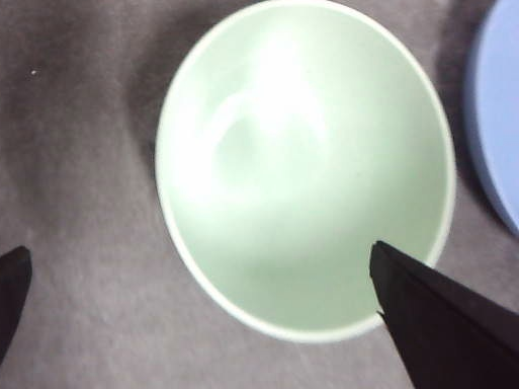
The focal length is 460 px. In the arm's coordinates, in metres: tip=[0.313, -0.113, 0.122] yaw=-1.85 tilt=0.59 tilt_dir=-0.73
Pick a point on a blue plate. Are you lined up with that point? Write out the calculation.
Blue plate: at (493, 72)
Spot straight below the gripper: (146, 244)
Error right in the image ≈ 0.211 m
Error up in the image ≈ 0.099 m
Image right, in the arm's axes = (cos(yaw), sin(yaw)) = (cos(-1.85), sin(-1.85)) = (-0.276, -0.961)
Image up, in the arm's axes = (-sin(yaw), cos(yaw)) = (0.961, -0.276)
Move = error right * image right + error up * image up = 0.211 * (-0.276, -0.961) + 0.099 * (0.961, -0.276) = (0.037, -0.230) m
Goal = tip + move = (0.313, -0.113) + (0.037, -0.230) = (0.350, -0.343) m
Distance to move = sqrt(0.037^2 + (-0.230)^2) = 0.233 m
Lined up (within 0.02 m)? 0.233 >= 0.02, so no
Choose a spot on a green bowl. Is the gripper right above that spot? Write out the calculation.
Green bowl: at (307, 150)
Spot straight below the gripper: (146, 244)
Error right in the image ≈ 0.081 m
Error up in the image ≈ 0.046 m
Image right, in the arm's axes = (cos(yaw), sin(yaw)) = (cos(-1.85), sin(-1.85)) = (-0.276, -0.961)
Image up, in the arm's axes = (-sin(yaw), cos(yaw)) = (0.961, -0.276)
Move = error right * image right + error up * image up = 0.081 * (-0.276, -0.961) + 0.046 * (0.961, -0.276) = (0.022, -0.091) m
Goal = tip + move = (0.313, -0.113) + (0.022, -0.091) = (0.335, -0.204) m
Distance to move = sqrt(0.022^2 + (-0.091)^2) = 0.094 m
Lined up (within 0.02 m)? 0.094 >= 0.02, so no
